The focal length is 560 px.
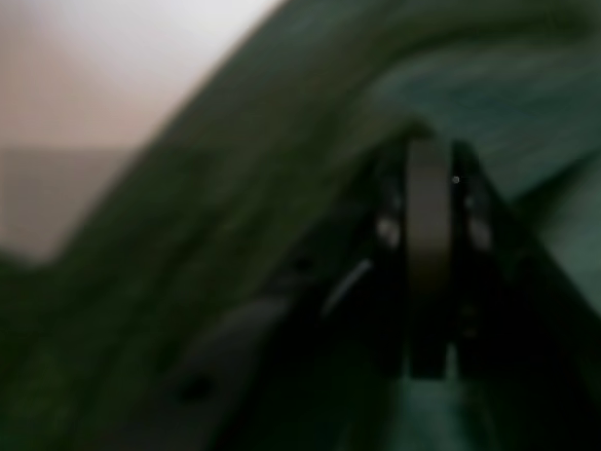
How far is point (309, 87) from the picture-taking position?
0.127m

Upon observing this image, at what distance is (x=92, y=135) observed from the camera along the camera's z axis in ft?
0.460

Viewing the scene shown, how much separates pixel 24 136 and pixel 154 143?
0.029m

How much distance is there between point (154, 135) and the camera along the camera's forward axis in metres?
0.138

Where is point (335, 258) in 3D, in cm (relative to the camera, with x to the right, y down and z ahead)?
(0.6, 0.5, 8.8)

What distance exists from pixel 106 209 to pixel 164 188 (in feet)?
0.048

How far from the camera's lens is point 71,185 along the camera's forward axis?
0.465 ft

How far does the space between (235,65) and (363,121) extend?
32 millimetres

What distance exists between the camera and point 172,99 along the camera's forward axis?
0.450 feet

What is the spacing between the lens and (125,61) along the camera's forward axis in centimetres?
13.7

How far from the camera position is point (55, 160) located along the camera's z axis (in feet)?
0.466

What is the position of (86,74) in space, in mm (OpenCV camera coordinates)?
(-47, -34, 138)

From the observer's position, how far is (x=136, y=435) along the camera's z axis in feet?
0.210

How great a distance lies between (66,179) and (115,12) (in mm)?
39

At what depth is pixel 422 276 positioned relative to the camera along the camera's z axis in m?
0.097

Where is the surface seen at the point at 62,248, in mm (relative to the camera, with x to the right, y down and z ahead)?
(-52, 5, 141)
